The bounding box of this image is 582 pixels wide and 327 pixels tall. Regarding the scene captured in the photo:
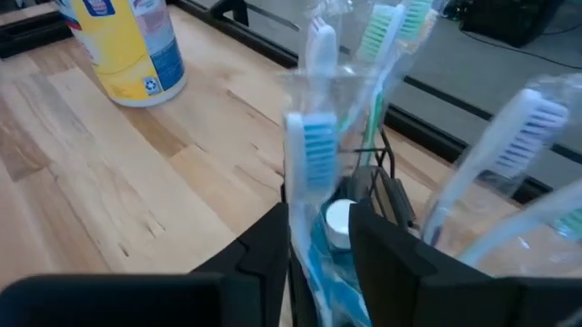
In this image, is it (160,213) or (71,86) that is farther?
(71,86)

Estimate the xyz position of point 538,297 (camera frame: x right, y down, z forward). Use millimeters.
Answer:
(30, 16, 35)

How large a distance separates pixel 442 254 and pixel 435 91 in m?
2.029

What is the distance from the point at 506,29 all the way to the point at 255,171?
270.5cm

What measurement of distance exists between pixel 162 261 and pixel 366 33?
0.793ft

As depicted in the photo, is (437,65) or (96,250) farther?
(437,65)

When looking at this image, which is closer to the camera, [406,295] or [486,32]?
[406,295]

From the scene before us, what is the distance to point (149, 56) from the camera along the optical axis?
349mm

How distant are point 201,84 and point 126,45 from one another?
0.115 m

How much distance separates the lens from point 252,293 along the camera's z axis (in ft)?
0.167

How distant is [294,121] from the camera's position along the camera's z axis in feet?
0.303

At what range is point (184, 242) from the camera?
272mm

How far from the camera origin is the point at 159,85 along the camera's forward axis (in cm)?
37.9

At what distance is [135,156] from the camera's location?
33.8 centimetres

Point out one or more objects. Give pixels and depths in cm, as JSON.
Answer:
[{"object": "wrapped blue-bristled toothbrush", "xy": [305, 149], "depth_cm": 9.9}, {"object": "caddy", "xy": [386, 185], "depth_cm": 19.5}]

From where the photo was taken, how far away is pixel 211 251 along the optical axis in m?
0.266

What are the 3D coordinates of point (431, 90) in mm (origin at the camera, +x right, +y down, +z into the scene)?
(879, -466, 1845)

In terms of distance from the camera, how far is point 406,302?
0.205 ft
